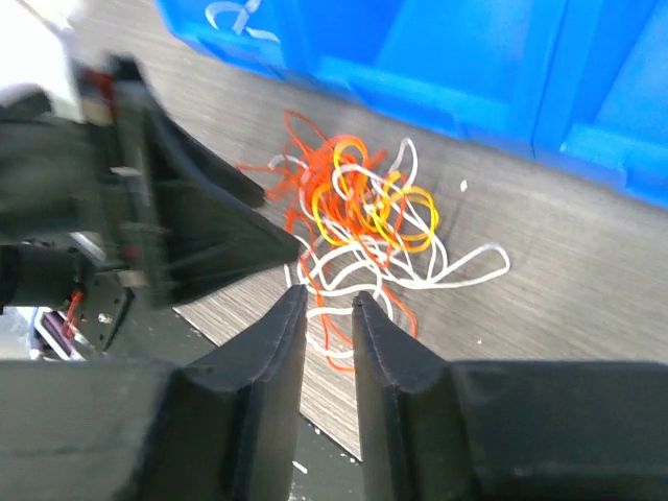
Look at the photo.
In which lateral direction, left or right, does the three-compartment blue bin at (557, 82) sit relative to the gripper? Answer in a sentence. Relative to my fingers, the three-compartment blue bin at (557, 82) is on my right.
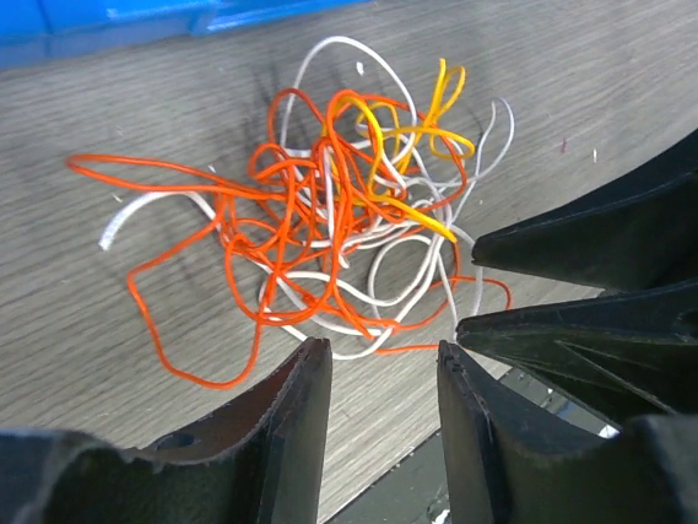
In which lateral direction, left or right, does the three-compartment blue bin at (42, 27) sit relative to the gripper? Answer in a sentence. Relative to my fingers, the three-compartment blue bin is on my left.
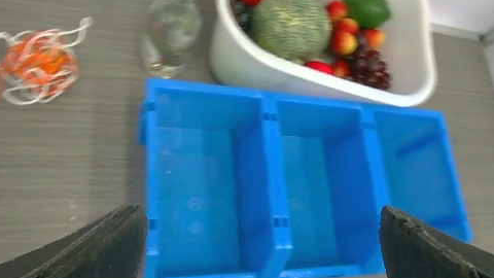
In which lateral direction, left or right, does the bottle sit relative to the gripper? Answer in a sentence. Relative to my fingers, the bottle is on my left.
